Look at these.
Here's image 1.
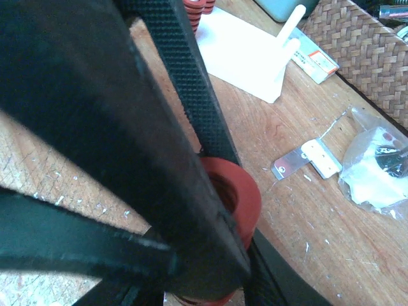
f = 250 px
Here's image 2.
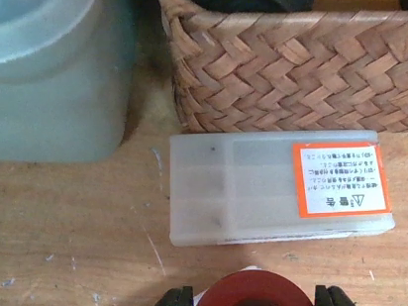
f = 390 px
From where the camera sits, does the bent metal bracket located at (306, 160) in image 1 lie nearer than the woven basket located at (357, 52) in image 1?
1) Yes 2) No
1) Yes
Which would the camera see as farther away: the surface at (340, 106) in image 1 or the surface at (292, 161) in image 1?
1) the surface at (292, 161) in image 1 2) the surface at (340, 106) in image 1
2) the surface at (340, 106) in image 1
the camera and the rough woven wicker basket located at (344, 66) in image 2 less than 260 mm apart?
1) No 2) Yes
2) Yes
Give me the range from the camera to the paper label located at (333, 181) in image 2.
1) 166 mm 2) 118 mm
1) 166 mm
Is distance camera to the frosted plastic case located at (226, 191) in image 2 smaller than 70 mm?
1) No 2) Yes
1) No
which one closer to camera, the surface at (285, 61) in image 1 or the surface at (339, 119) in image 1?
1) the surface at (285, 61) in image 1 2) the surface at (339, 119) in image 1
1) the surface at (285, 61) in image 1
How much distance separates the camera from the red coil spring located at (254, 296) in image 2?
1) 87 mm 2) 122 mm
1) 87 mm
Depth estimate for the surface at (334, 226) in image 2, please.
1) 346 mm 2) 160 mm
2) 160 mm
